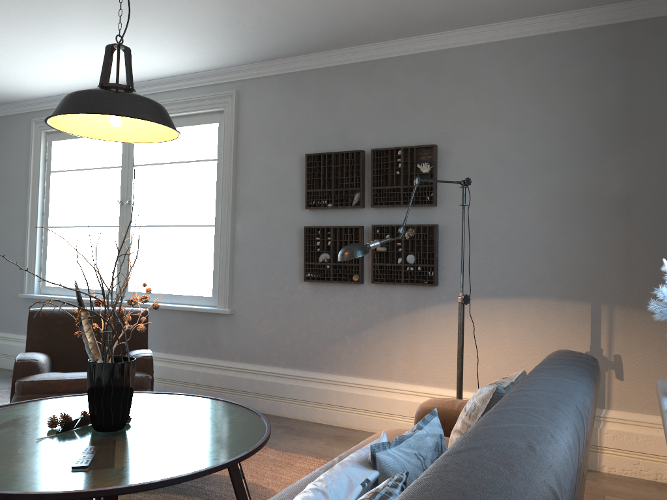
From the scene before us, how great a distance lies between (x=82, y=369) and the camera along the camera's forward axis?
399 centimetres

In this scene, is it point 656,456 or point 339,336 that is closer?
point 656,456

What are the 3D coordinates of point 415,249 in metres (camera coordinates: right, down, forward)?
(0.56, 0.02, 3.90)

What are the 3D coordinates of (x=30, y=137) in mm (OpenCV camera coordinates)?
(-3126, -1127, 5956)

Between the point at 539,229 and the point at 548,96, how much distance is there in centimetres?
83

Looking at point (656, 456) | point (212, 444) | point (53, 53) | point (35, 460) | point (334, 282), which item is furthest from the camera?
point (53, 53)

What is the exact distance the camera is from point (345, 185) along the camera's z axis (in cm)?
419

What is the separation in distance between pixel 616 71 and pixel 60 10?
137 inches

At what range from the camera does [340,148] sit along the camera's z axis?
428cm

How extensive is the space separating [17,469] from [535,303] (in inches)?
114

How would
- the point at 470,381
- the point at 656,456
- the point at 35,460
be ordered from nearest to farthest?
the point at 35,460 < the point at 656,456 < the point at 470,381

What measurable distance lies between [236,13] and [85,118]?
1.64m

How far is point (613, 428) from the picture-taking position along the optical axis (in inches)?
132

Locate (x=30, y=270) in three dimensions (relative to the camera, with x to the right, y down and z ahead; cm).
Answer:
(-305, 24, 583)

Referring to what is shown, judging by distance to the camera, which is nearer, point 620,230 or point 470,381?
point 620,230

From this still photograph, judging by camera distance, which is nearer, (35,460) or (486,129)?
(35,460)

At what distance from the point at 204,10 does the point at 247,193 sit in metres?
1.47

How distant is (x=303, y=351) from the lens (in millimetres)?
4349

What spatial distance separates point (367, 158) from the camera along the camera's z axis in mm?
4179

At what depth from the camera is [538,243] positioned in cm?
361

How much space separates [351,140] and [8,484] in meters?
3.15

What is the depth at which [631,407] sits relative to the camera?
3.33m

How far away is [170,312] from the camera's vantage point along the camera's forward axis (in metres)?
4.98
